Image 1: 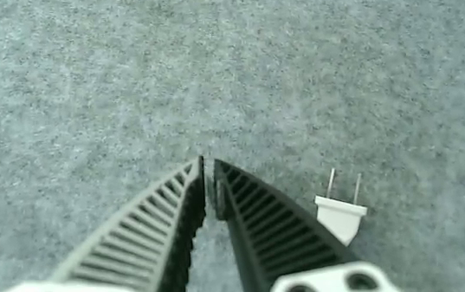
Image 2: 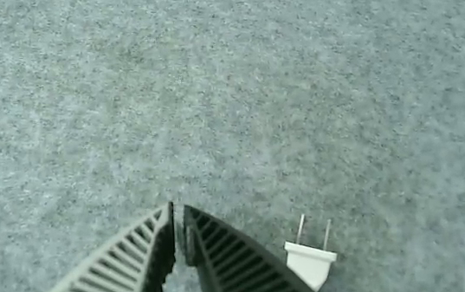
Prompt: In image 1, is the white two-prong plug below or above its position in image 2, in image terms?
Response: above

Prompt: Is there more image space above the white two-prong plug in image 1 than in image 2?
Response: no

